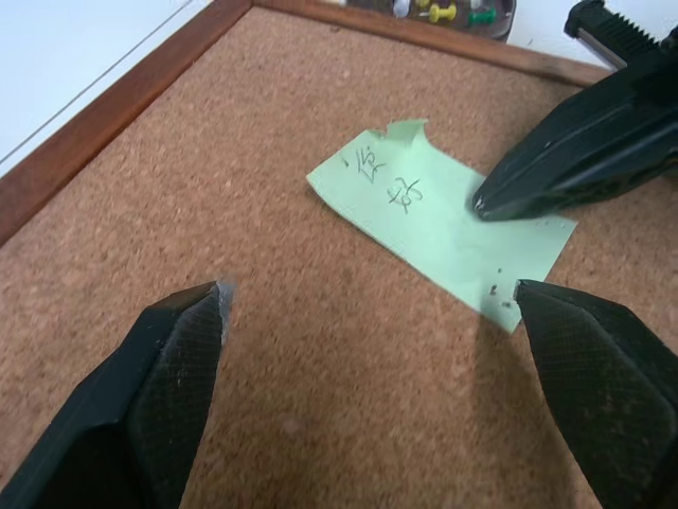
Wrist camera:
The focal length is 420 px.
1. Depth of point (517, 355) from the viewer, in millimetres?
107
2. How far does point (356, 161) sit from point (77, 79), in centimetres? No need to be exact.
14
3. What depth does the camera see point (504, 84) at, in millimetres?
180
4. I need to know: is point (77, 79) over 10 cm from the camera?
Yes.
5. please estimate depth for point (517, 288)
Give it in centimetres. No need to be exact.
10
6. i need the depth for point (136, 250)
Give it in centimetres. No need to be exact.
12
